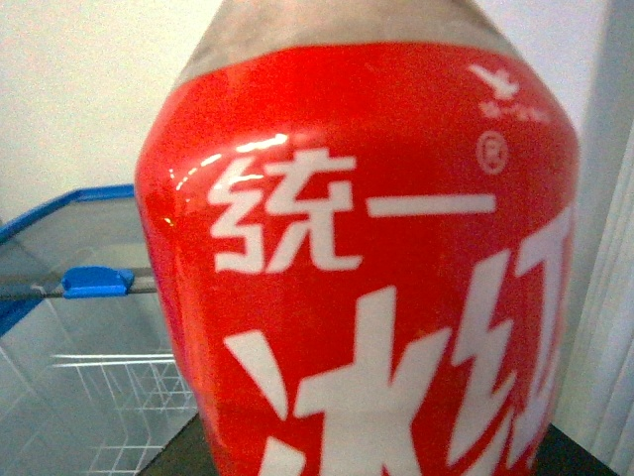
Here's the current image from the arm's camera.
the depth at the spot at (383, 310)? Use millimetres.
About 62 mm from the camera.

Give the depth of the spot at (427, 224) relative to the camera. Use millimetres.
Approximately 61 mm.

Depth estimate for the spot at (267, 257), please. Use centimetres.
The spot at (267, 257) sits about 6.2 cm away.

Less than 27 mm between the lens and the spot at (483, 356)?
No.

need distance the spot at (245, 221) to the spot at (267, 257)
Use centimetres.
roughly 0.7 cm

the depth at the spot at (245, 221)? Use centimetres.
About 6.2 cm.

